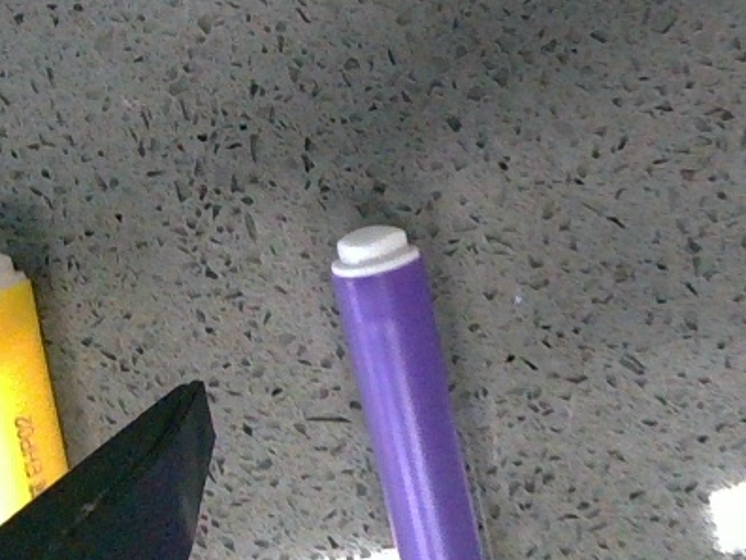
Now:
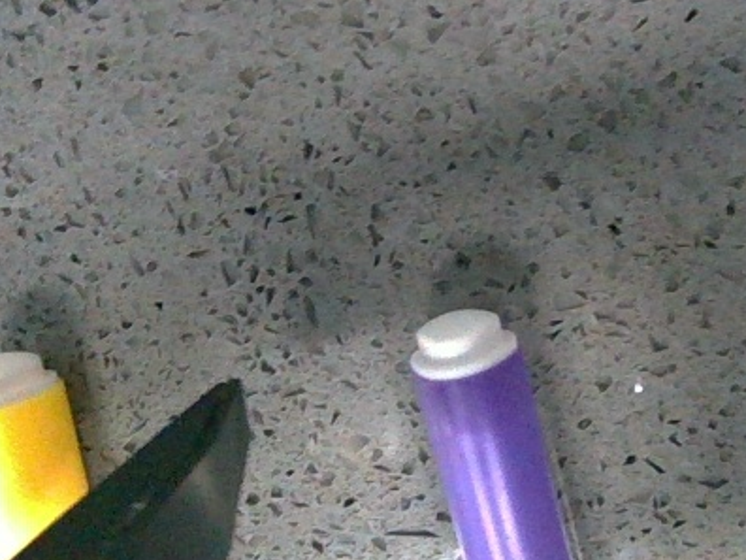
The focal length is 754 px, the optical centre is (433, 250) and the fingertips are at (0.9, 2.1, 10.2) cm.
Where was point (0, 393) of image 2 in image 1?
out of view
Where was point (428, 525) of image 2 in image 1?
[342, 412]
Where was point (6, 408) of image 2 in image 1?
out of view
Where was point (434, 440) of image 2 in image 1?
[350, 338]
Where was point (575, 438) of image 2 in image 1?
[466, 339]
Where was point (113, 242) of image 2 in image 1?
[81, 160]
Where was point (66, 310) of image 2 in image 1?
[36, 218]
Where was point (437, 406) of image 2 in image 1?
[353, 307]
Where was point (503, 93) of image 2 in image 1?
[417, 48]
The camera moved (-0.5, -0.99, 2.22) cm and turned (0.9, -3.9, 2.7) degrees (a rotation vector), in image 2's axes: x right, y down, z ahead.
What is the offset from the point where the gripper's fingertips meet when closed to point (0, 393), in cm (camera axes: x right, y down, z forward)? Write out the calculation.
In image 1: out of view, so can't triangulate
Estimated depth ≈ 11.0 cm
Right of the camera = (x - centre x) * depth / focal length = (0 - 433) * 11.0 / 754 = -6.3 cm
Down from the camera = (y - centre y) * depth / focal length = (393 - 250) * 11.0 / 754 = 2.1 cm
Offset = (right, down, depth) - fingertips = (-6.3, 2.1, 11.0) - (0.9, 2.1, 10.2) = (-7.2, 0.0, 0.8) cm
Between the fingers? no
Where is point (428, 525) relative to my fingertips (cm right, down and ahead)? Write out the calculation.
In image 1: (342, 412)
Lens distortion: small
With the camera's turn undone = (342, 412) rotated by (-0.9, 3.9, -2.7) degrees = (401, 426)
Parallax in y = 426 - 525 = -99 px
Pixels from centre = 426 - 250 = 176 px
Depth = (focal length * move down - pixels from centre * move ahead) / parallax = (754 * (-0.99) - 176 * 2.22) / (-99) = (-746.46 - 390.72) / (-99) = -1137.18 / (-99) = 11.5 cm
Right of the camera = (x - centre x) * depth / focal length = (428 - 433) * 11.5 / 754 = -0.1 cm
Down from the camera = (y - centre y) * depth / focal length = (525 - 250) * 11.5 / 754 = 4.2 cm
Offset = (right, down, depth) - fingertips = (-0.1, 4.2, 11.5) - (0.9, 2.1, 10.2) = (-1.0, 2.1, 1.3) cm
Between the fingers? no
